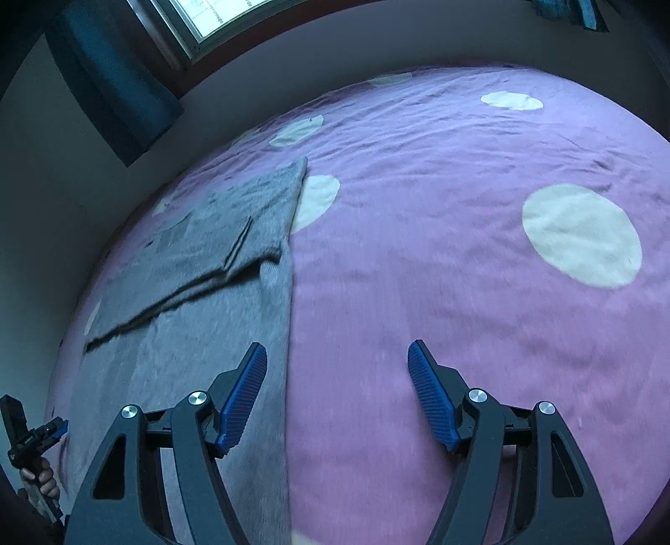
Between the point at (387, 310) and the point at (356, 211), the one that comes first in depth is the point at (387, 310).
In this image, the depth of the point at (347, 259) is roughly 0.182m.
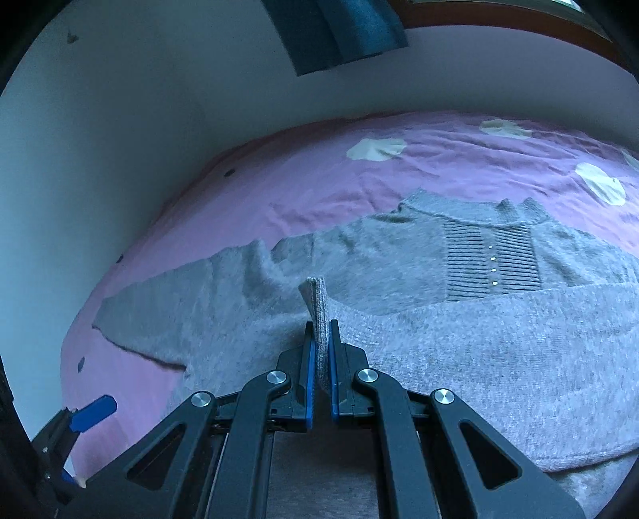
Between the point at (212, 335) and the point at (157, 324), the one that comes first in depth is the point at (212, 335).
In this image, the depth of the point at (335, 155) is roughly 0.403m.
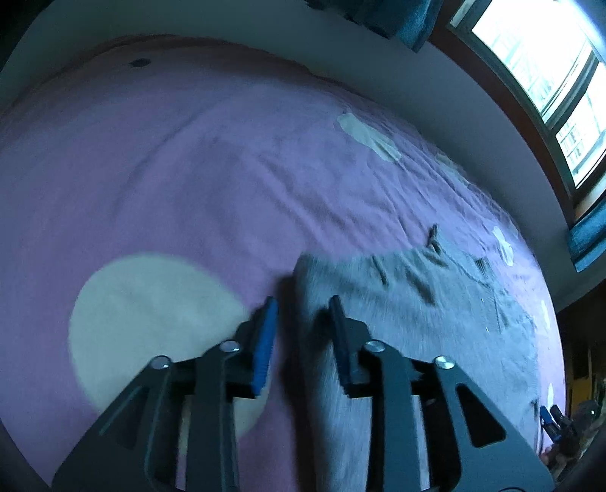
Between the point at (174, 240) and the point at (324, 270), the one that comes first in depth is the point at (174, 240).
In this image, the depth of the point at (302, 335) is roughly 0.113m.
